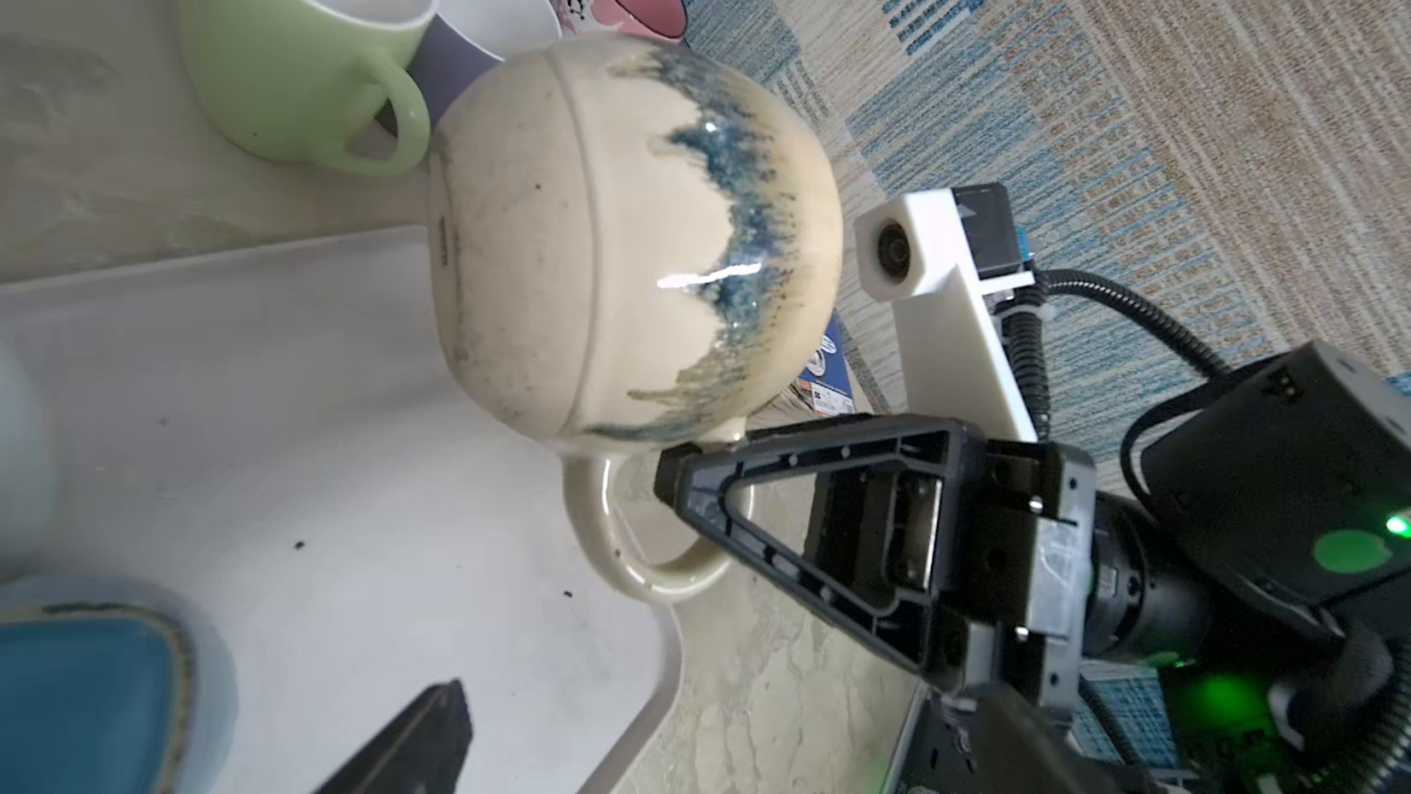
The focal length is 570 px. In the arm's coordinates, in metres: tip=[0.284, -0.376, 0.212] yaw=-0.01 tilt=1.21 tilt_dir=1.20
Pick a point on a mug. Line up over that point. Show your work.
Mug: at (635, 214)
Going straight down, the gripper lands at: (377, 708)
Gap right in the picture ≈ -0.033 m (as if seen from straight overhead; perspective puts the point's pixel right of the landing spot)
Gap up in the picture ≈ 0.067 m
Picture right, in the arm's axes = (cos(yaw), sin(yaw)) = (cos(-0.01), sin(-0.01)) = (1.000, -0.010)
Picture up, in the arm's axes = (-sin(yaw), cos(yaw)) = (0.010, 1.000)
Move = gap right * picture right + gap up * picture up = -0.033 * (1.000, -0.010) + 0.067 * (0.010, 1.000) = (-0.032, 0.067) m
Goal = tip + move = (0.284, -0.376) + (-0.032, 0.067) = (0.252, -0.309) m
Distance to move = sqrt((-0.032)^2 + 0.067^2) = 0.074 m
Lined up to begin with (within 0.02 m)? 0.074 >= 0.02, so no
